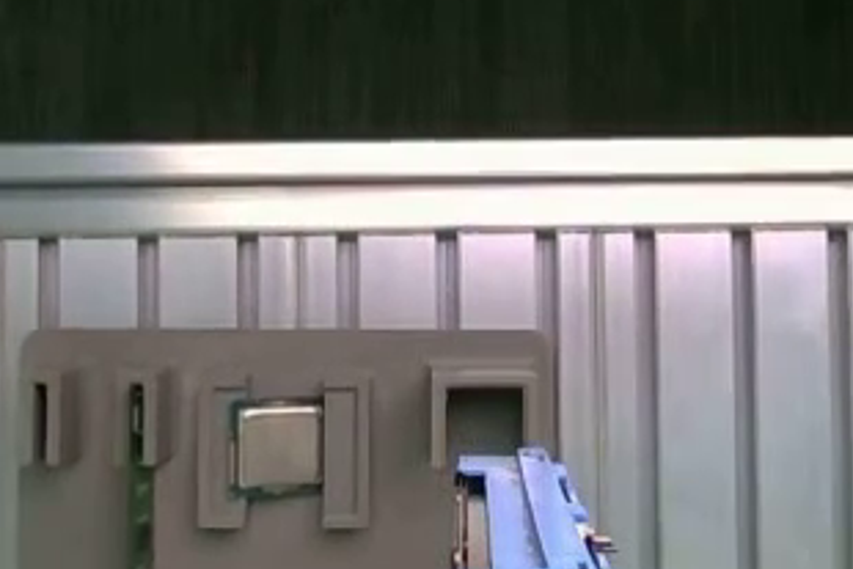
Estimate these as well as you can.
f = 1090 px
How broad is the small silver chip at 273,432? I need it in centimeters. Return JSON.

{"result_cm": 3.2}

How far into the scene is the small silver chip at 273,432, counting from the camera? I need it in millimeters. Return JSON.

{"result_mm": 414}

